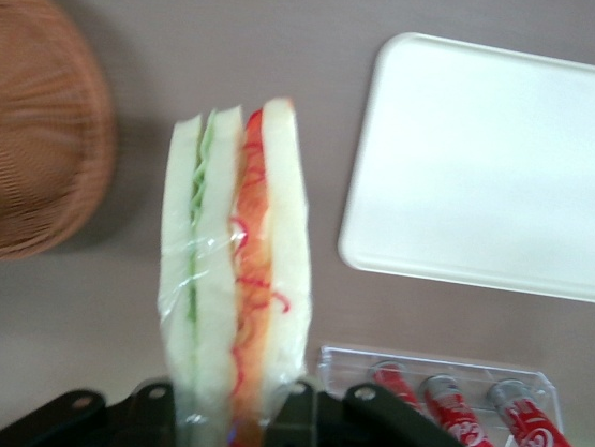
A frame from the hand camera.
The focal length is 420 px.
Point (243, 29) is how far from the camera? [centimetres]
41.7 cm.
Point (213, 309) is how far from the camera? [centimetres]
12.8 cm.
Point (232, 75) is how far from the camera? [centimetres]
43.2 cm.
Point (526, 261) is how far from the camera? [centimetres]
51.0 cm.
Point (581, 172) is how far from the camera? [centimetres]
47.3 cm.
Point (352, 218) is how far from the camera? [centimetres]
48.5 cm.
